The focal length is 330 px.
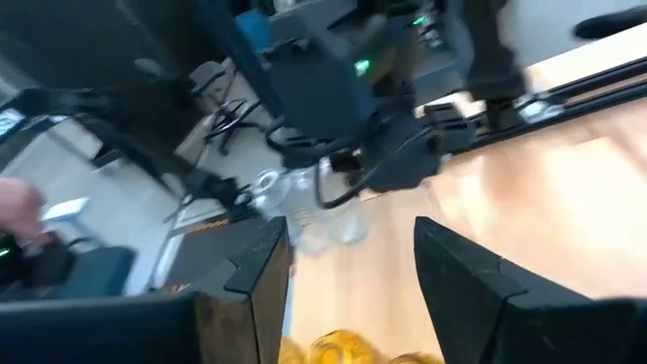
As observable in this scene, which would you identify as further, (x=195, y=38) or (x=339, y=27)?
(x=195, y=38)

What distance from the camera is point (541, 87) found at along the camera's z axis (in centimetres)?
64.8

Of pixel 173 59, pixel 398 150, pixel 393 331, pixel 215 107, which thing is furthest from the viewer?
pixel 215 107

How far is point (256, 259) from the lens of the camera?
0.265ft

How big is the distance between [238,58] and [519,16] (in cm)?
257.7

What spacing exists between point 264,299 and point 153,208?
295.9 centimetres

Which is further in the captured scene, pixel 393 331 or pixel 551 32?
pixel 551 32

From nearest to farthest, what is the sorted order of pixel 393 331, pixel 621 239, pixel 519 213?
pixel 393 331 < pixel 621 239 < pixel 519 213

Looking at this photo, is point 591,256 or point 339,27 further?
point 591,256

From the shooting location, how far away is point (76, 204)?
146.2cm

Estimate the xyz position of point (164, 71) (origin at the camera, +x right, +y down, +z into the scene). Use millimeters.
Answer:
(-1184, -820, 2462)

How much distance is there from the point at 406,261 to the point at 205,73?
8.639 feet

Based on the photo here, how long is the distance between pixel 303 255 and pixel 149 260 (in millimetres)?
2163

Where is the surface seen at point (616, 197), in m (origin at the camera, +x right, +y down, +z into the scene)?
(0.417, 0.025, 0.461)

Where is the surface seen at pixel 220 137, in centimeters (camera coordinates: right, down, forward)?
(-93.7, -40.3, 306.1)

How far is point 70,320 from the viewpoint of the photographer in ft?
0.125

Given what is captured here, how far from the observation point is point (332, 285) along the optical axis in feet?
1.338

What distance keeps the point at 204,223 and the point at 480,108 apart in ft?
6.875

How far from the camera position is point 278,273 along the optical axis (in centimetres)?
9.2

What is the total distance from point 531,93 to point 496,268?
0.681 metres

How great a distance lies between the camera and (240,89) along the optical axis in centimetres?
328.1

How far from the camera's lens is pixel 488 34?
1.578 ft

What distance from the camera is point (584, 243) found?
44.2cm
